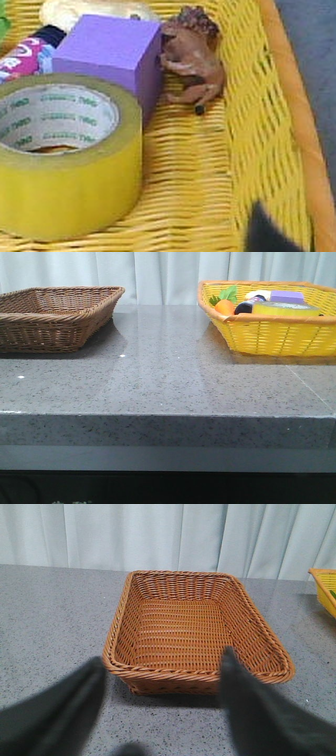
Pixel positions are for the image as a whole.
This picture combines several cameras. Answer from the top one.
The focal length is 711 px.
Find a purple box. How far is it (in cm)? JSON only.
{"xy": [107, 60], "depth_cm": 47.2}
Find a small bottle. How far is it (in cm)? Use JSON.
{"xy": [10, 67], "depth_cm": 50.2}
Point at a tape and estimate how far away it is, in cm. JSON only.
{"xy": [54, 158], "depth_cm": 39.6}
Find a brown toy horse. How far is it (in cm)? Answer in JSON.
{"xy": [191, 57], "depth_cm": 51.7}
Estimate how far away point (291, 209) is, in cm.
34.6
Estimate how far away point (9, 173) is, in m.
0.393
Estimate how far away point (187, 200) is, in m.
0.429
